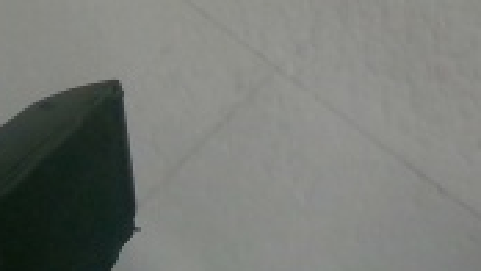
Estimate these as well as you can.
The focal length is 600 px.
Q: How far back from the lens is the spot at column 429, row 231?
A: About 5.3 in.
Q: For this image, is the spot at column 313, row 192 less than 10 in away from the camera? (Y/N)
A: Y.
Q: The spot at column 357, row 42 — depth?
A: About 6.3 in.
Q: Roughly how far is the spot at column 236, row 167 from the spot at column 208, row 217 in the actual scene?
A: About 0.5 in.
